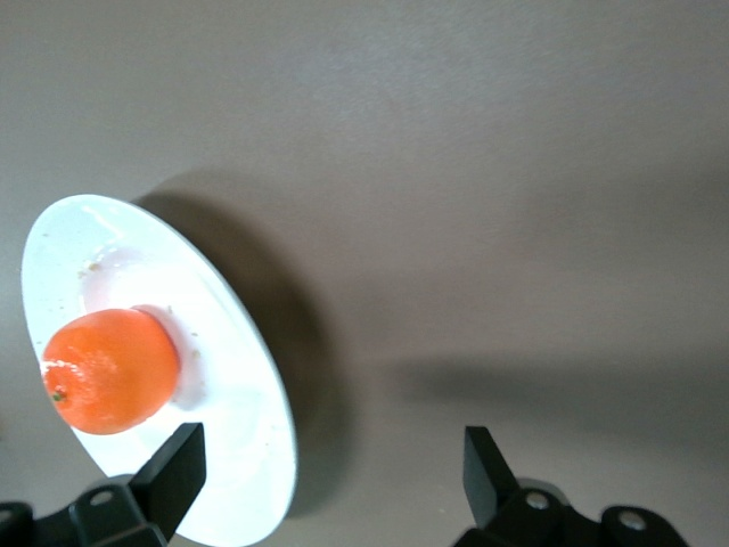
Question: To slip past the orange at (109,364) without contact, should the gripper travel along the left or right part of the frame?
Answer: Right.

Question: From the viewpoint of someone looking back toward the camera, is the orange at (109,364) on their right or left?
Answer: Right.

